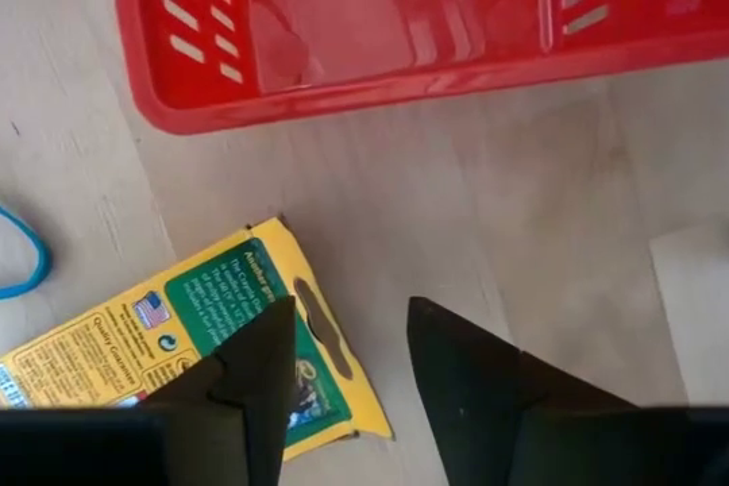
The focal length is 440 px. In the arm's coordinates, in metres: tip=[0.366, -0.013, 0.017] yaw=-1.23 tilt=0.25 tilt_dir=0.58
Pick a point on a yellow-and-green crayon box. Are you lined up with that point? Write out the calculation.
Yellow-and-green crayon box: at (178, 336)
Going straight down, the gripper lands at: (355, 288)
Gap right in the picture ≈ -0.053 m
Gap up in the picture ≈ -0.013 m
Picture right, in the arm's axes = (cos(yaw), sin(yaw)) = (cos(-1.23), sin(-1.23)) = (0.334, -0.942)
Picture up, in the arm's axes = (-sin(yaw), cos(yaw)) = (0.942, 0.334)
Move = gap right × picture right + gap up × picture up = -0.053 × (0.334, -0.942) + (-0.013) × (0.942, 0.334) = (-0.030, 0.046) m
New position = tip + move = (0.366, -0.013) + (-0.030, 0.046) = (0.336, 0.033) m
Length of the move = √((-0.030)² + 0.046²) = 0.055 m
Lined up (within 0.02 m)? 0.055 ≥ 0.02, so no
